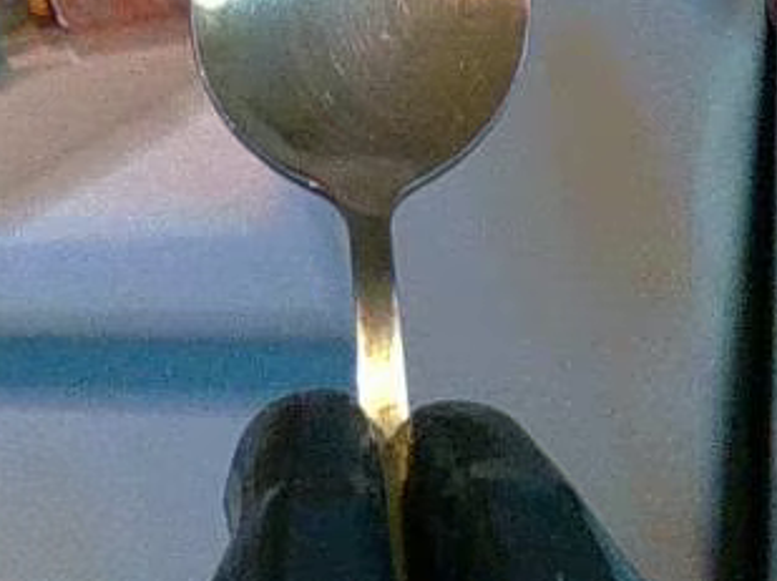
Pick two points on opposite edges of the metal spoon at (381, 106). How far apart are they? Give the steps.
Physical size ≈ 3.4 cm
Opposite edges: (214, 106), (504, 106)
Size in the image = 504 - 214 = 290 px
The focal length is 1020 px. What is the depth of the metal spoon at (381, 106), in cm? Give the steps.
Depth = focal length * physical size / size in the image = 1020 * 3.4 / 290 = 12.0 cm
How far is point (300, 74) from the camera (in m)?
0.119
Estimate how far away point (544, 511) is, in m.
0.072
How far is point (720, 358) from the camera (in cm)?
22.9
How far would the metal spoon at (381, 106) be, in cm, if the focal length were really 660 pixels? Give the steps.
Depth = focal length * physical size / size in the image = 660 * 3.4 / 290 = 7.7 cm
